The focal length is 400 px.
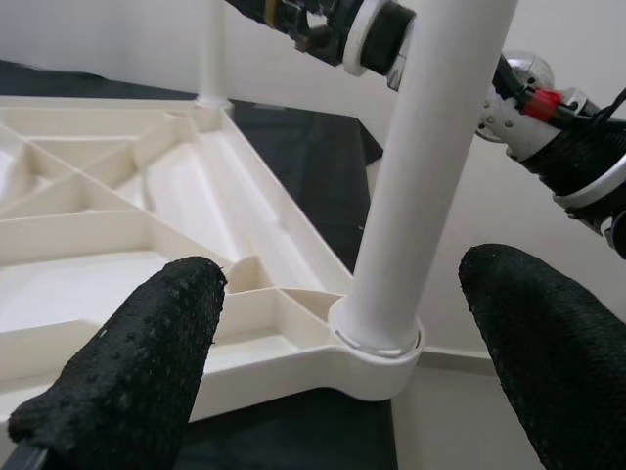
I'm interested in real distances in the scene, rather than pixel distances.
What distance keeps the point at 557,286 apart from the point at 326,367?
155 millimetres

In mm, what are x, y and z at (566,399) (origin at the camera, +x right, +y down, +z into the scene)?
(42, 26, 66)

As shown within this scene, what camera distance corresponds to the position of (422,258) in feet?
0.627

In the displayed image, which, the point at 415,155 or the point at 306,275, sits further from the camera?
the point at 306,275

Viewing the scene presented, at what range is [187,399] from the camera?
7.6cm

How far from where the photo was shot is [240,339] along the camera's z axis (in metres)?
0.232

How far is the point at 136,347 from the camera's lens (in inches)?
2.41

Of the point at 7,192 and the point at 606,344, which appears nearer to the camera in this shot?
the point at 606,344

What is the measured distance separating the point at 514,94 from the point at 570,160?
0.066m

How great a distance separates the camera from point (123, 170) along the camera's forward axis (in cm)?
36.0

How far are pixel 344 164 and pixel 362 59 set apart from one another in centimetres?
22.7

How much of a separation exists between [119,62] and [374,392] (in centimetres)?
86.1

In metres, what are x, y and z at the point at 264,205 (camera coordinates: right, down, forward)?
(-0.045, -0.032, 0.345)

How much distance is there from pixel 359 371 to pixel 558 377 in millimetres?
151

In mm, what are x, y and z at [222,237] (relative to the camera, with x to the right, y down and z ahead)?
(-75, -4, 315)

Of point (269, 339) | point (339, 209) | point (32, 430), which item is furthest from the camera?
point (339, 209)

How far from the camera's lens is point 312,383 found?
0.214m

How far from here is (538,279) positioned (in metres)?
0.077

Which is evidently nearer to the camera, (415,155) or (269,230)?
(415,155)

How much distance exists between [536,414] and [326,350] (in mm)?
141

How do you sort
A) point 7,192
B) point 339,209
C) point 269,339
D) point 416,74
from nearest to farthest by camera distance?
point 416,74, point 269,339, point 7,192, point 339,209

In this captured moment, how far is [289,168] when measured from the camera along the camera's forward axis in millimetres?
485

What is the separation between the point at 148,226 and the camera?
28.0 centimetres
